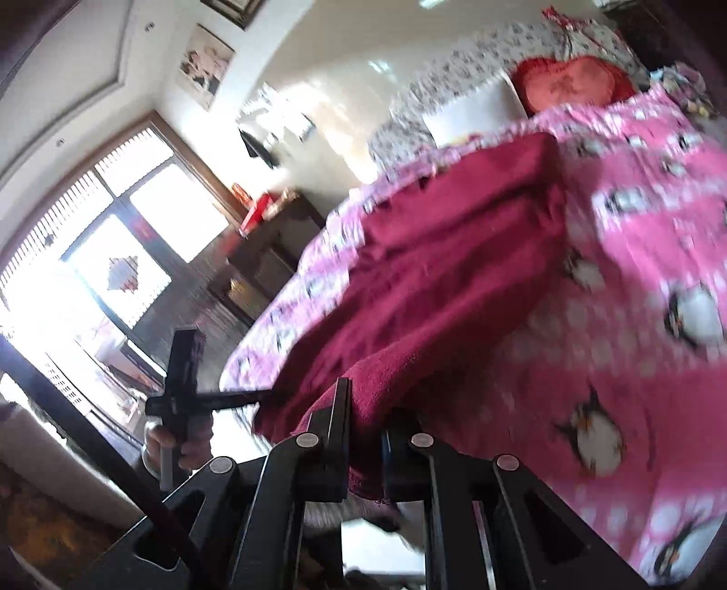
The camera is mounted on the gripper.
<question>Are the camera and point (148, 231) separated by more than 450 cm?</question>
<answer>No.</answer>
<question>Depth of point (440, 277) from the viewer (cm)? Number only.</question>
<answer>26.1</answer>
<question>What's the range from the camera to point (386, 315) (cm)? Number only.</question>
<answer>28.5</answer>
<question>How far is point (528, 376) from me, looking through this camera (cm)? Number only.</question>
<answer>15.2</answer>
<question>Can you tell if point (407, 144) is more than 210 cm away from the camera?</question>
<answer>No.</answer>
